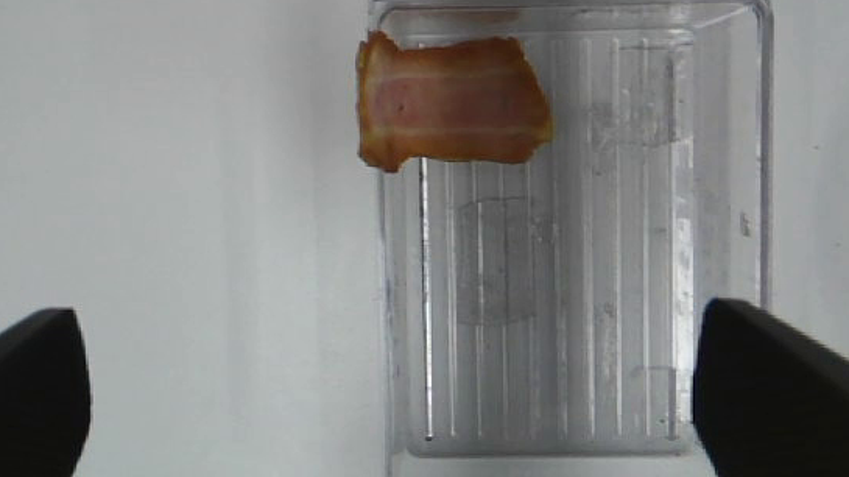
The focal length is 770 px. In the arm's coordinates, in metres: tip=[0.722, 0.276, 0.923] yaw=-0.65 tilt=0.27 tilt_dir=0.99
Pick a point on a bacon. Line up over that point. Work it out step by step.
Bacon: at (465, 100)
Going straight down, the gripper lands at: (389, 189)
Gap right in the picture ~ 0.029 m
Gap up in the picture ~ 0.037 m
Picture right, in the arm's axes = (cos(yaw), sin(yaw)) = (cos(-0.65), sin(-0.65)) = (0.796, -0.605)
Picture up, in the arm's axes = (-sin(yaw), cos(yaw)) = (0.605, 0.796)
Move = gap right * picture right + gap up * picture up = 0.029 * (0.796, -0.605) + 0.037 * (0.605, 0.796) = (0.045, 0.012) m
Goal = tip + move = (0.722, 0.276) + (0.045, 0.012) = (0.767, 0.288) m
Distance to move = sqrt(0.045**2 + 0.012**2) = 0.047 m
Already lined up (within 0.02 m)? 0.047 >= 0.02, so no
